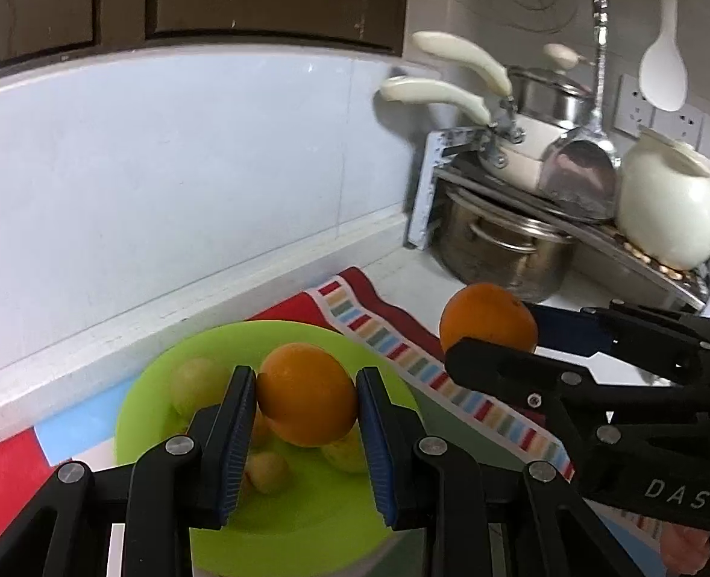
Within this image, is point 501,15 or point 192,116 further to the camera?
point 501,15

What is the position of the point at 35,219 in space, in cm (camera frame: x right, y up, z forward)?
(-19.4, 4.2, 16.2)

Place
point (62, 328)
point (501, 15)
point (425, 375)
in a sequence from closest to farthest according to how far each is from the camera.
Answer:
point (62, 328)
point (425, 375)
point (501, 15)

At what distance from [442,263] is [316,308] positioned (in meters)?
0.217

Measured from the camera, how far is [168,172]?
0.742ft

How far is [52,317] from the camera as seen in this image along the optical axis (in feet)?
0.647

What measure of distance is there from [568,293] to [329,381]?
492mm

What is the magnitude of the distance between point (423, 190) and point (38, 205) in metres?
0.409

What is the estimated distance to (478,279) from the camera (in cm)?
43.9

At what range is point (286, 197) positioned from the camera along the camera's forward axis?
1.080 ft

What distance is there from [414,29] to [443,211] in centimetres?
26.5

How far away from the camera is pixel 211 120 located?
23.2 centimetres

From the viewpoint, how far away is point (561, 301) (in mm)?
460

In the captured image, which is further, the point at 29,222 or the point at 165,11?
the point at 165,11

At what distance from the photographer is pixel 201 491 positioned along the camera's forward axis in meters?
0.066

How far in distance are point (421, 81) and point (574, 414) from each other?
337mm

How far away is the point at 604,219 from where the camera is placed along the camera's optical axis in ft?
1.132

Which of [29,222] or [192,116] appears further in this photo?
[192,116]

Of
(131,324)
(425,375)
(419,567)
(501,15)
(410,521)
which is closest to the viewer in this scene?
(410,521)

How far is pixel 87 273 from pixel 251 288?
150mm

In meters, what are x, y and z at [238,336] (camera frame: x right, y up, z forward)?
(-0.099, -0.041, 0.305)

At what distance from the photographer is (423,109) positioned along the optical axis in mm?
434

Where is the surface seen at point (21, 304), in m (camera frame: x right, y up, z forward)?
(-0.221, -0.013, 0.173)
